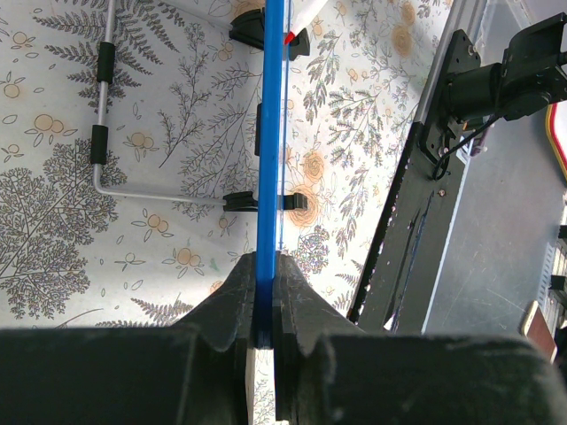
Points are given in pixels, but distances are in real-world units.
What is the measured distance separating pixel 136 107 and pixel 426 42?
1.313 ft

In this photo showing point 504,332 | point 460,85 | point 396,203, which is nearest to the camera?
point 396,203

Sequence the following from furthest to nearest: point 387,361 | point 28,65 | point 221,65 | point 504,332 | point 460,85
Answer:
point 504,332 > point 460,85 > point 221,65 > point 28,65 > point 387,361

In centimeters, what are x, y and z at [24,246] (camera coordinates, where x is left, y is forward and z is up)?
(16.3, 23.3, -2.1)

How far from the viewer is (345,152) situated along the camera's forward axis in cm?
40.8

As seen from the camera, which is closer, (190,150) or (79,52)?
(79,52)

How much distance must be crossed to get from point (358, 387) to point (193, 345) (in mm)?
17

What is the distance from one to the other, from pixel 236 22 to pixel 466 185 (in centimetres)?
40.4

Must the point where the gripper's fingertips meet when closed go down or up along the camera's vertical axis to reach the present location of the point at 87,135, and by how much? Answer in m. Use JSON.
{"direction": "up", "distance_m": 0.073}

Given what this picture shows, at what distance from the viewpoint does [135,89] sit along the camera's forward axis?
10.85 inches

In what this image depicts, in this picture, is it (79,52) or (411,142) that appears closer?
(79,52)

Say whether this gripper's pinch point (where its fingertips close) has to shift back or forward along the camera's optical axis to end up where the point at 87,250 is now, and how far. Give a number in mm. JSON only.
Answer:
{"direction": "forward", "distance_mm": 106}

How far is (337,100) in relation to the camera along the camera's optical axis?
1.319ft

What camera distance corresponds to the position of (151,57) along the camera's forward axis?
283 mm

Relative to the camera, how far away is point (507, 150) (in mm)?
637

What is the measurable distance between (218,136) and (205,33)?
3.32 inches

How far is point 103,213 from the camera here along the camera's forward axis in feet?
0.86

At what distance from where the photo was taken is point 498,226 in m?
0.62

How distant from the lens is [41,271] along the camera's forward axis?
0.783 ft

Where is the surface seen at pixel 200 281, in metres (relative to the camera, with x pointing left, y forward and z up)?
(0.067, 0.305, -0.055)

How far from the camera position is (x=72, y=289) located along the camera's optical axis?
0.818 ft

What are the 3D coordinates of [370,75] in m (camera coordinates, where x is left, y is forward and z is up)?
(-0.099, 0.435, 0.156)

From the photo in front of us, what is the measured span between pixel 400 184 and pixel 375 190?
4.4 cm

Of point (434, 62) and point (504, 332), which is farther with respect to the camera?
point (504, 332)

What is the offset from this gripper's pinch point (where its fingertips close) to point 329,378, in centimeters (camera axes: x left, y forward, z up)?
(-0.9, -11.7, 0.6)

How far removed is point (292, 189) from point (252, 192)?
0.05m

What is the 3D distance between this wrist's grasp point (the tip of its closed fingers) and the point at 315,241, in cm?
23.6
